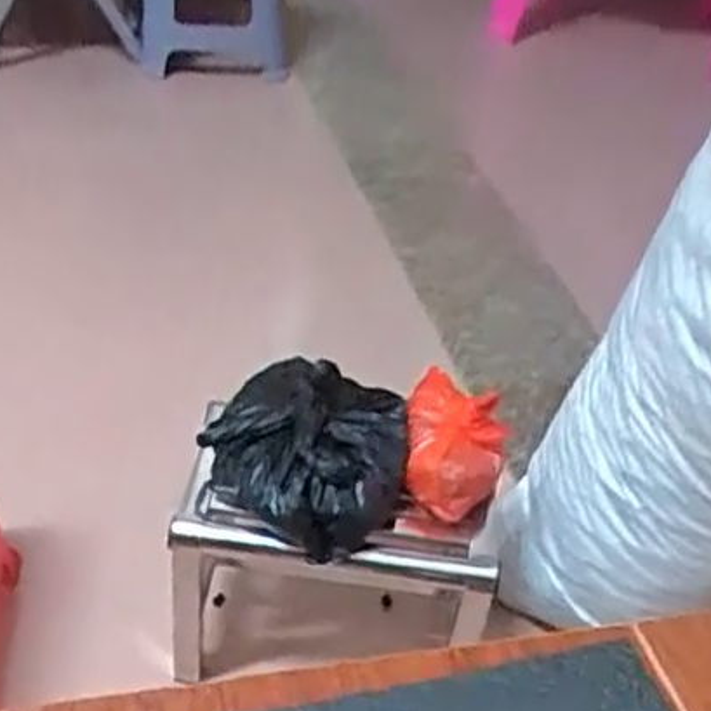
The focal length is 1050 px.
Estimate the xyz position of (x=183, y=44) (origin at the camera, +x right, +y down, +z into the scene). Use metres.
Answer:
(-0.407, -0.725, 2.535)

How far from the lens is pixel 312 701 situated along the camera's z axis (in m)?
0.383

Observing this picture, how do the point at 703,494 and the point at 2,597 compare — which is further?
the point at 2,597

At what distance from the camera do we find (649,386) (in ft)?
2.805

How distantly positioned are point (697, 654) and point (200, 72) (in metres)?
2.216

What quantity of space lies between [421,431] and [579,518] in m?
0.179

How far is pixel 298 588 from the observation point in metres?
1.119

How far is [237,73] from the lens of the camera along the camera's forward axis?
239.9 cm

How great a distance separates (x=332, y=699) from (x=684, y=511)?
0.583 metres

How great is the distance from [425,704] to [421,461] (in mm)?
587

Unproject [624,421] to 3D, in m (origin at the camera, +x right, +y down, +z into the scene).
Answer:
(0.229, 0.058, 0.903)

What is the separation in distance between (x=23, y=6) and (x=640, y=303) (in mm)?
1912

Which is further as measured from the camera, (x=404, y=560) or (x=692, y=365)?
(x=404, y=560)

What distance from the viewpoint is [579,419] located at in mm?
1025

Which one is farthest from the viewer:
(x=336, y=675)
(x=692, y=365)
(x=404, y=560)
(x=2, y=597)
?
(x=2, y=597)

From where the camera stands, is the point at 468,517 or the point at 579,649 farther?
the point at 468,517

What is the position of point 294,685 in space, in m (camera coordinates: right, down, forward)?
(-0.023, 0.126, 0.390)

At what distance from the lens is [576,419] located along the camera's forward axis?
3.379 feet

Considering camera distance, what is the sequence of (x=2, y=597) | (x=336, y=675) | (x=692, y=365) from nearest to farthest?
(x=336, y=675), (x=692, y=365), (x=2, y=597)

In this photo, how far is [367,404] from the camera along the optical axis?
0.997 metres

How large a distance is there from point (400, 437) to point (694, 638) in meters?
0.553

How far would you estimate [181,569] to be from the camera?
3.109 ft

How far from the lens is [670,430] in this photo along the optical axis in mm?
856
